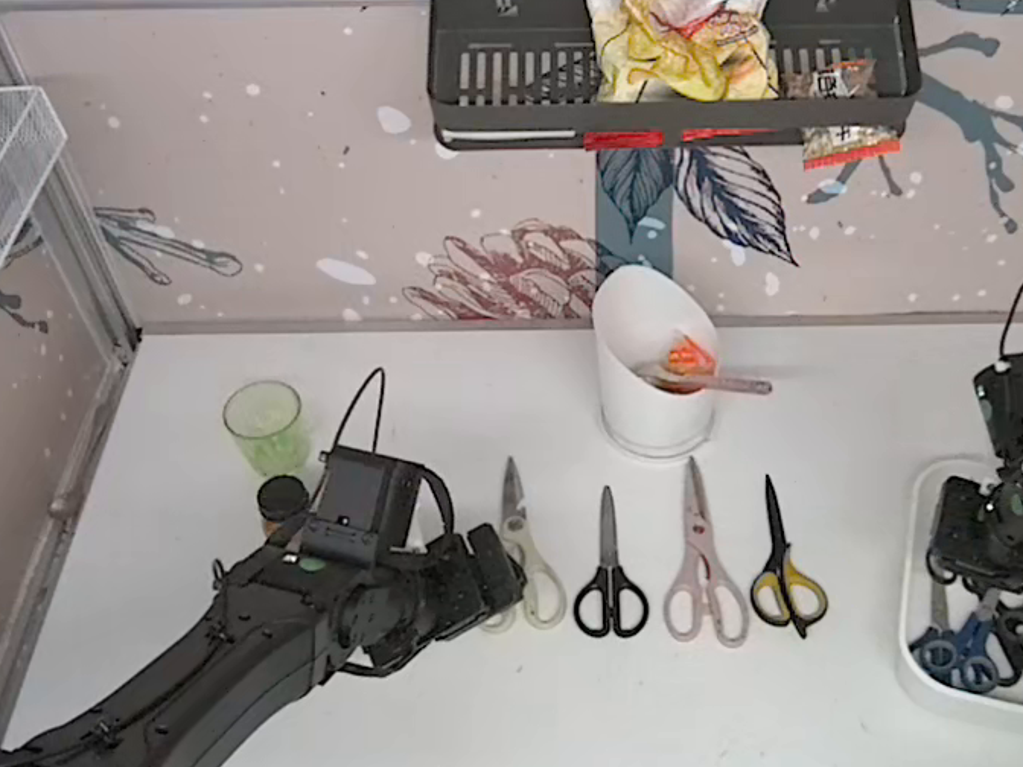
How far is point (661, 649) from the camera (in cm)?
98.6
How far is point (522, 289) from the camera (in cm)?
125.2
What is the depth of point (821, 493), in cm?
109.4
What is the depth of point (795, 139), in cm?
92.3
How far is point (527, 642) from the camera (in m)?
0.990
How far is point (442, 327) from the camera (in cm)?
127.0
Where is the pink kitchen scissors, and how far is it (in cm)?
(707, 604), 100.3 cm
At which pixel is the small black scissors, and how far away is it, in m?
(614, 604), 1.000 m
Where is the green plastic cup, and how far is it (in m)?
(273, 410), 1.100 m
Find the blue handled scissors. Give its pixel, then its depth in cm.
(959, 656), 94.8 cm
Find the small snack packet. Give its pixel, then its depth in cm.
(827, 146), 91.0 cm
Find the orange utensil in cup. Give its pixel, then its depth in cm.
(688, 369), 108.6 cm
